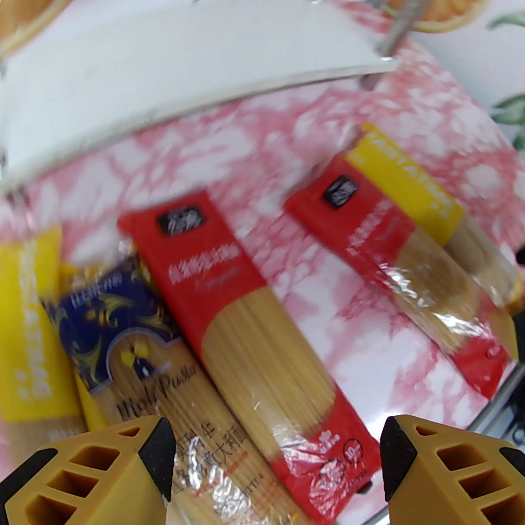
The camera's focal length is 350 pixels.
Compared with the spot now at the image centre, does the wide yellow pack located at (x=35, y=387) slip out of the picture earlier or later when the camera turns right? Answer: earlier
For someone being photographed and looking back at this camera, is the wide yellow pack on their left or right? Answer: right
